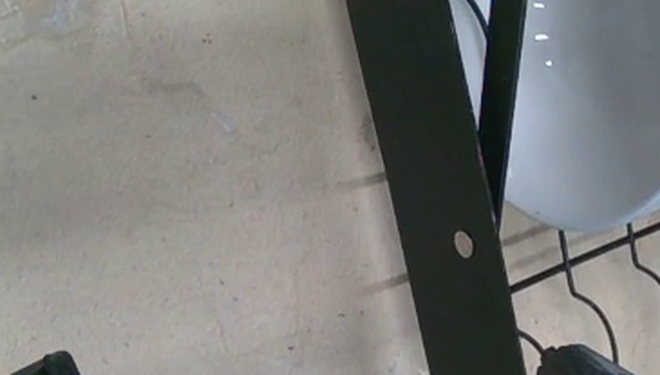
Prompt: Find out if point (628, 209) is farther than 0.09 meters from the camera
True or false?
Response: true

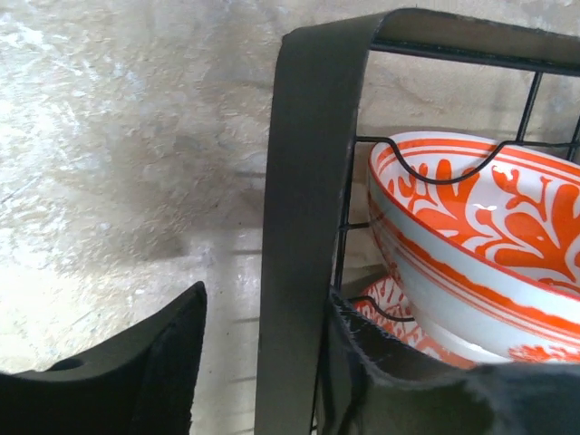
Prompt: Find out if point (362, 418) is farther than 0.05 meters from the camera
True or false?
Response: true

